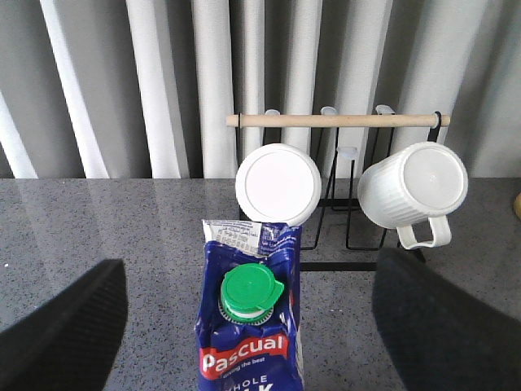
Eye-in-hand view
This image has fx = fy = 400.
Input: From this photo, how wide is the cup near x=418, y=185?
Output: 11.0 cm
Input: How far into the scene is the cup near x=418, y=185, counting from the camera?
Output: 39.0 cm
